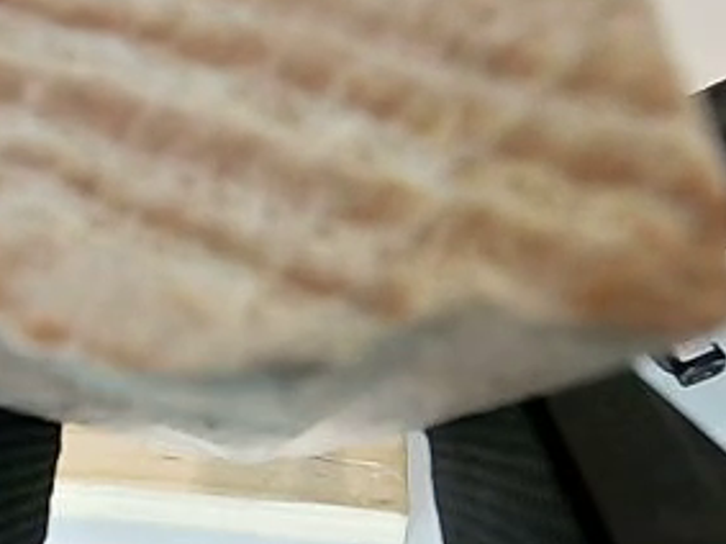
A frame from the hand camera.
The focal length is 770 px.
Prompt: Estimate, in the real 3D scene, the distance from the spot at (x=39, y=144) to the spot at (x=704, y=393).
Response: 11.2 in.

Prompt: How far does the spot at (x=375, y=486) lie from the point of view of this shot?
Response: 9.7 in.

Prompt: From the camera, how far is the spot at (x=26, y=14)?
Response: 2.3 in.

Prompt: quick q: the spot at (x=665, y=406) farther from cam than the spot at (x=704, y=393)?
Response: No.

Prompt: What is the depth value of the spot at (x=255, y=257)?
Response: 2.2 in.

